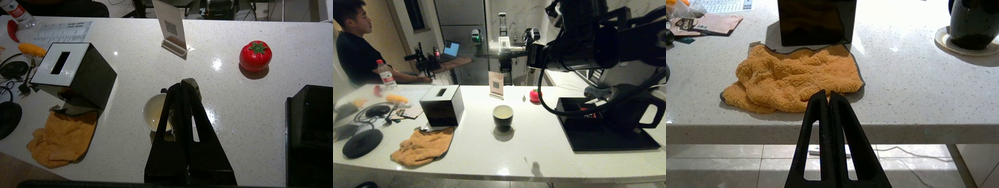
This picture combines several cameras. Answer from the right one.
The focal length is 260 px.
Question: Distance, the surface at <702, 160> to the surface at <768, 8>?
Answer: 116.0 centimeters

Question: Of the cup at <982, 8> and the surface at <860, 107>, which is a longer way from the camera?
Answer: The cup at <982, 8>

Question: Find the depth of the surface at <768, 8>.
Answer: 63.5 centimeters

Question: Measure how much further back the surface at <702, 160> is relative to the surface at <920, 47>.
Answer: 92.5 centimeters

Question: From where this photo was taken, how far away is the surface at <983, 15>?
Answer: 44.8 centimeters

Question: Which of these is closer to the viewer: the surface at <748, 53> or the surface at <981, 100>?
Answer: The surface at <981, 100>

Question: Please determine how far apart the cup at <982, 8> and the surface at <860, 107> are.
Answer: 26.2 centimeters

